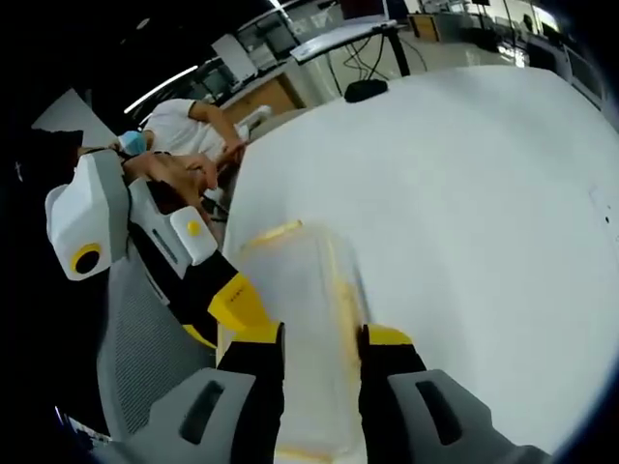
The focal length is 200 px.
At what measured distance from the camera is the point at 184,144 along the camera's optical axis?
0.638 m

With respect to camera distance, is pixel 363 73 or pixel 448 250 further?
pixel 363 73

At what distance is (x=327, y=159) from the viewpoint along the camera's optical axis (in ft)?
1.007

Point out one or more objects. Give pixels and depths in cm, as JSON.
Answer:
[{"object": "container", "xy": [295, 290], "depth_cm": 21.9}]

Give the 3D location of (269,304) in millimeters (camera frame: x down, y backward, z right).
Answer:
(80, -224, -57)

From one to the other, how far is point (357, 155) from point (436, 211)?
0.147m

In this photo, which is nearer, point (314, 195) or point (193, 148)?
point (314, 195)

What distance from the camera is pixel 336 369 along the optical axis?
0.160 metres

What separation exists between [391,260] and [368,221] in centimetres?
5.2

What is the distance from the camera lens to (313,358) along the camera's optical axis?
6.85 inches

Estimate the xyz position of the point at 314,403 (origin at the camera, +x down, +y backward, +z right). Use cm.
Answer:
(16.3, -14.9, -0.3)

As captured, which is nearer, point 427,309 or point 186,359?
point 427,309

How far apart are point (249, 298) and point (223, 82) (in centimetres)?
352.9

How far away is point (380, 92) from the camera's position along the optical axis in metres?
0.347

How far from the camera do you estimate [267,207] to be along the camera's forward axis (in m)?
0.316

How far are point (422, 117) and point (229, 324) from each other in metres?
0.366

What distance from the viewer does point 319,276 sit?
0.214 meters

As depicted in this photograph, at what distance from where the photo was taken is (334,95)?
175.2 cm
